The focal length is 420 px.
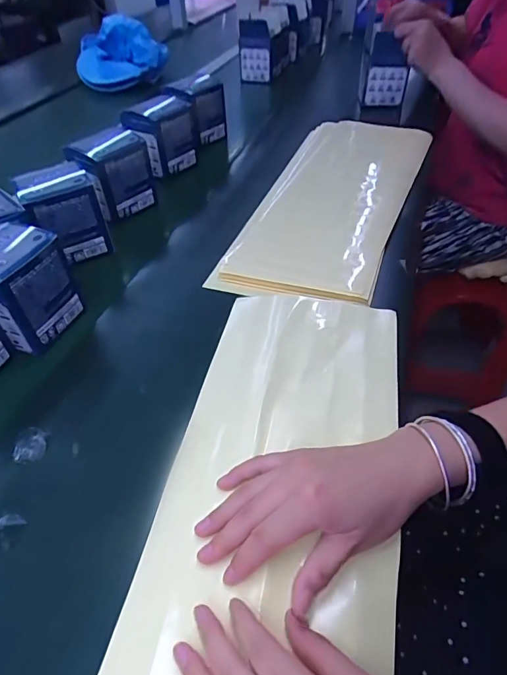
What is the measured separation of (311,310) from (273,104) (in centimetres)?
82.3

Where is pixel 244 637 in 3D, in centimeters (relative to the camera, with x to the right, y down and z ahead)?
(-0.5, 15.6, 21.4)

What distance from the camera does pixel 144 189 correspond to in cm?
59.0

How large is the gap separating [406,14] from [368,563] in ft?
3.092

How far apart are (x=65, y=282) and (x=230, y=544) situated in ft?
0.984

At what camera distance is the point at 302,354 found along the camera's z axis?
1.307ft

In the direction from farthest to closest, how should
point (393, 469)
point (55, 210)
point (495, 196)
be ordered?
1. point (495, 196)
2. point (55, 210)
3. point (393, 469)

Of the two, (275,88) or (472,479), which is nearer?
(472,479)

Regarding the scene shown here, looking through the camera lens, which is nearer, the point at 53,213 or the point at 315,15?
the point at 53,213

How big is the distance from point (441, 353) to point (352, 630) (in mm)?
1328

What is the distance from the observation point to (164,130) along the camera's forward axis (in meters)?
0.648

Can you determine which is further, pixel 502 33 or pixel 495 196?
pixel 495 196

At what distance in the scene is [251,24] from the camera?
93.8 cm

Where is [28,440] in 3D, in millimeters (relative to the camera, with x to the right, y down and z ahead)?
(-183, 84, 333)

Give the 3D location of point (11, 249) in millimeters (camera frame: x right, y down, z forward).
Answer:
(-218, -79, 373)

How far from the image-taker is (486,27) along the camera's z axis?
865 mm

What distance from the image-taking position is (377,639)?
9.17 inches

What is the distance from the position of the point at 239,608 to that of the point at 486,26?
1.104m

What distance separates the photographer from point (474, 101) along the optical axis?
31.31 inches

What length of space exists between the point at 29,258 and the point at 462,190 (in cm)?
83.5

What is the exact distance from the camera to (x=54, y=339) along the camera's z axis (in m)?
0.421

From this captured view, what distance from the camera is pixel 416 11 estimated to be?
0.791 meters

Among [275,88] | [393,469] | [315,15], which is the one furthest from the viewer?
[315,15]
